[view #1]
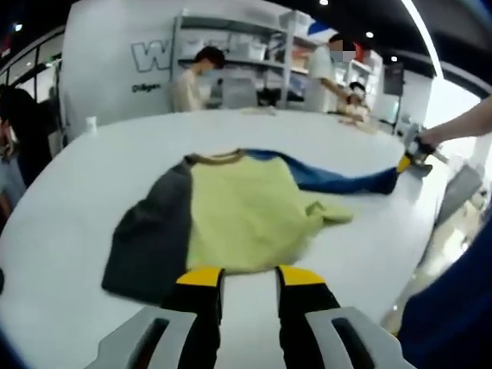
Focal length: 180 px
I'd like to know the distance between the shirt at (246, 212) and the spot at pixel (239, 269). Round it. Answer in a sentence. The Euclidean distance from the shirt at (246, 212) to the spot at pixel (239, 269) measures 9 cm.
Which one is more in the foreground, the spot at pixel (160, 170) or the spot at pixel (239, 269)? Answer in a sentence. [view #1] Out of the spot at pixel (160, 170) and the spot at pixel (239, 269), closest to the camera is the spot at pixel (239, 269).
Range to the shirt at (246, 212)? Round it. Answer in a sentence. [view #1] The z-distance from the camera to the shirt at (246, 212) is 27 cm.
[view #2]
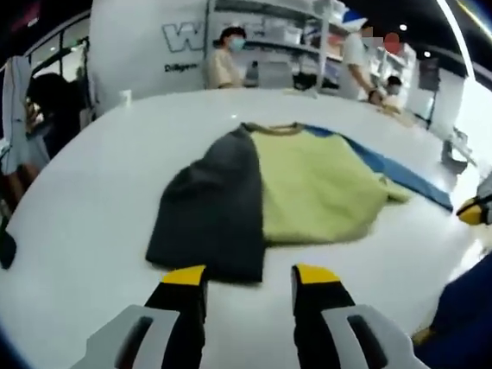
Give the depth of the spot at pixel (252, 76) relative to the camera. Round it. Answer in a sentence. Looking through the camera, the spot at pixel (252, 76) is about 218 cm away.
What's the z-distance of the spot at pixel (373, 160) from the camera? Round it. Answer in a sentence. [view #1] Relative to the camera, the spot at pixel (373, 160) sits at a depth of 58 cm.
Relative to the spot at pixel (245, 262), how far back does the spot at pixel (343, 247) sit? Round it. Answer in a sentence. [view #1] The depth of the spot at pixel (343, 247) minus the depth of the spot at pixel (245, 262) comes out to 3 cm.
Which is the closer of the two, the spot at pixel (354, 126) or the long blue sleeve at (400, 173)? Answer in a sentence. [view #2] The spot at pixel (354, 126) and the long blue sleeve at (400, 173) differ in depth, and the closer of them is the long blue sleeve at (400, 173).
